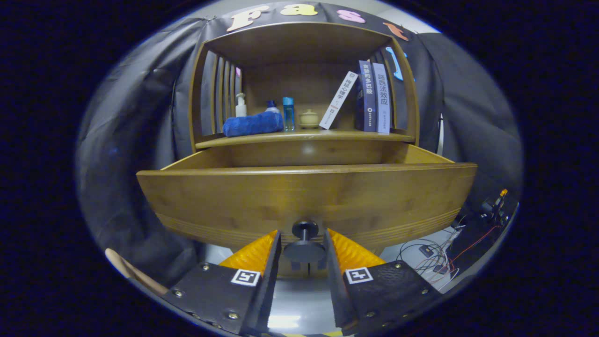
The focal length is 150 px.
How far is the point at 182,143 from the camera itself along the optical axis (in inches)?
21.86

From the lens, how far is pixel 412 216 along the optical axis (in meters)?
0.151

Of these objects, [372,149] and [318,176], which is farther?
[372,149]

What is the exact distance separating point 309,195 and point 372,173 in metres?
0.062

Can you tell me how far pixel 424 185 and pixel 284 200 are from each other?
15.5 cm

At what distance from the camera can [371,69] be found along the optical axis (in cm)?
31.1

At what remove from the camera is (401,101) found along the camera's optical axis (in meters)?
0.587

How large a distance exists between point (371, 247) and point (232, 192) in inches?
7.42

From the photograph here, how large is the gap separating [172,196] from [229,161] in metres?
0.281

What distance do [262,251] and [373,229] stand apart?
12.7 cm

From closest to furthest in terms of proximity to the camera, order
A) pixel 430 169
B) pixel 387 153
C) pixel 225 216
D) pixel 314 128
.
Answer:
pixel 430 169 < pixel 225 216 < pixel 387 153 < pixel 314 128

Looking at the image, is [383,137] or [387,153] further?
[387,153]

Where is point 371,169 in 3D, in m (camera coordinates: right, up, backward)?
(0.060, 0.006, -0.128)

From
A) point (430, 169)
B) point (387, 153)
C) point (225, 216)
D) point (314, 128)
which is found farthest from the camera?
point (314, 128)

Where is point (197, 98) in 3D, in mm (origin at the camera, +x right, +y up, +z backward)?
(-266, 218, -266)

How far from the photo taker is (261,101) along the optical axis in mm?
561

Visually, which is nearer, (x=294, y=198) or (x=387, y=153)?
(x=294, y=198)

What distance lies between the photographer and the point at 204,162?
295 millimetres

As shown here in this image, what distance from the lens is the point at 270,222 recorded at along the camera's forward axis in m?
0.154

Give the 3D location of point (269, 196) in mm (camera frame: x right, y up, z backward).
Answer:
(-32, -24, -140)

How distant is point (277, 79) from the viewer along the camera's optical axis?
0.523 m

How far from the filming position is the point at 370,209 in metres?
0.145

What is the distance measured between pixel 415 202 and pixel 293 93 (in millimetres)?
611
